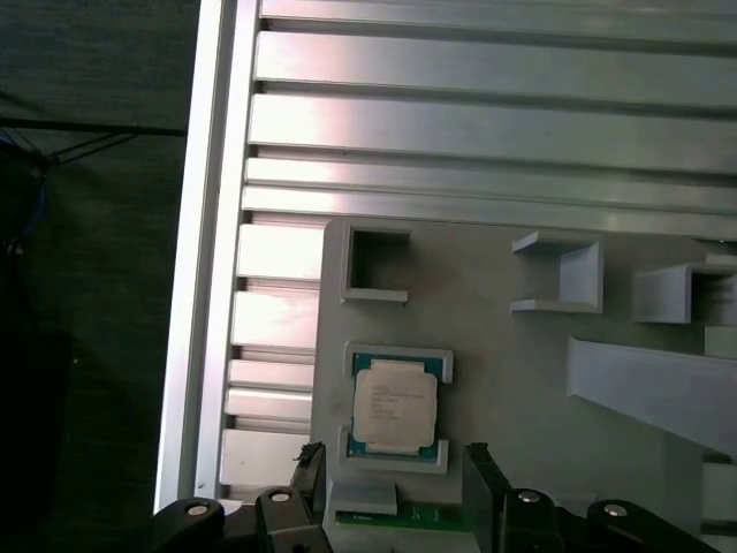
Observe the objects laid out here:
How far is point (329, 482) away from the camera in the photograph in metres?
0.25

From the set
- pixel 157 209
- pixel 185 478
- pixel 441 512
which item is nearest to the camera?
pixel 441 512

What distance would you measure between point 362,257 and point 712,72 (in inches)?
9.29

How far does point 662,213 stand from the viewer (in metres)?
0.27

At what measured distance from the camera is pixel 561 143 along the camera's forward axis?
0.882ft

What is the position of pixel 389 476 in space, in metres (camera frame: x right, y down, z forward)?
(0.013, 0.107, 0.251)

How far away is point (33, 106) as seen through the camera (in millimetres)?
1172

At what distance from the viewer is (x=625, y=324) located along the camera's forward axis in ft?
0.84

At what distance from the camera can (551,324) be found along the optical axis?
0.839ft

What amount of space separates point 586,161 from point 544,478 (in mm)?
183

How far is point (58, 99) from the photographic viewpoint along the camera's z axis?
1.17 metres

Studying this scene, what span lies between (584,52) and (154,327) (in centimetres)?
108.2

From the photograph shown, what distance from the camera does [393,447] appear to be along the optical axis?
24.0cm

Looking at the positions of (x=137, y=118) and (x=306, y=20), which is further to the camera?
(x=137, y=118)

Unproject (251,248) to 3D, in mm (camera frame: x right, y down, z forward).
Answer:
(-67, -19, 269)

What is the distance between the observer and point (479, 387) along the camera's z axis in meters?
0.25

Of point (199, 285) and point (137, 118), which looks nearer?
point (199, 285)

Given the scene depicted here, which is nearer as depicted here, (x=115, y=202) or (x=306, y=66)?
(x=306, y=66)

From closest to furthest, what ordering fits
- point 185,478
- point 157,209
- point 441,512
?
point 441,512 → point 185,478 → point 157,209

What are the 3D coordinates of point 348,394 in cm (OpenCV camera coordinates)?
(-1.0, 6.3, 25.5)

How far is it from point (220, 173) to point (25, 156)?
3.250 ft

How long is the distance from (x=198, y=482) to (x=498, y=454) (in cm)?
17.1

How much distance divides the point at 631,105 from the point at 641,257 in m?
0.09
